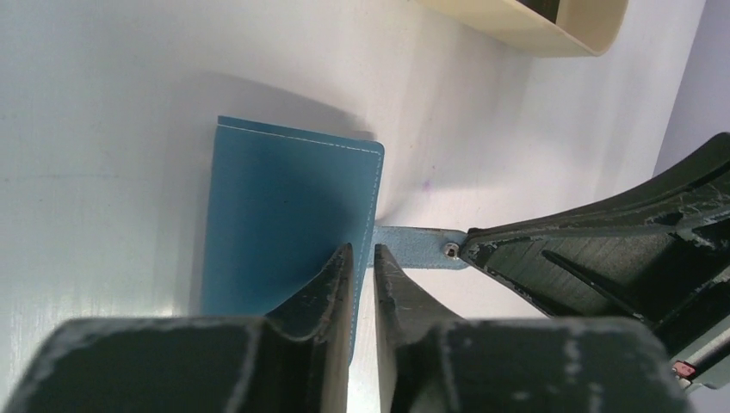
Operator: From this vantage point, how far off is pixel [267, 160]?
Robot: 0.128 m.
Operator: farther from camera: pixel [414, 221] or pixel [110, 181]?
Robot: Pixel [414, 221].
Operator: closest to cam between pixel [55, 42] and pixel [231, 154]?
Robot: Pixel [55, 42].
Operator: In this picture, how far from the camera is pixel [393, 184]?
Robot: 0.193 m.
Operator: Taking depth into account, what's the distance between pixel [110, 181] and pixel [231, 154]?
Robot: 0.036 m.
Operator: Straight-line distance, pixel [267, 160] to pixel [393, 184]?
Robot: 0.082 m.
Operator: Distance of pixel [708, 345] from the lens?
Robot: 0.139 m.
